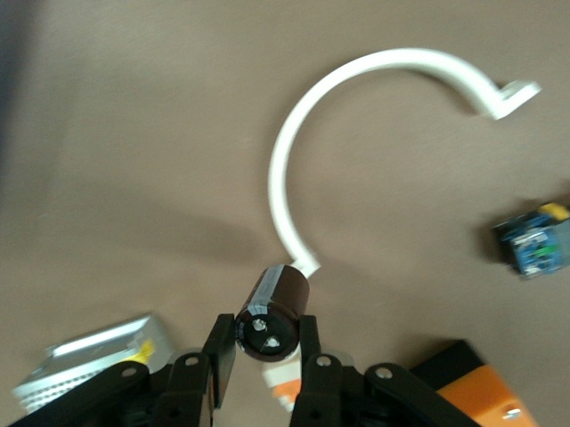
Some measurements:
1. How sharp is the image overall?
Somewhat blurry
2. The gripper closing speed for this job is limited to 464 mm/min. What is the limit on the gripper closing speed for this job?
464 mm/min
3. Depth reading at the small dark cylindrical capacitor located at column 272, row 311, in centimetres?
14.4 cm
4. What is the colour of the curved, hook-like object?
White
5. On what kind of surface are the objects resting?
The objects are resting on a plain, brownish-beige surface.
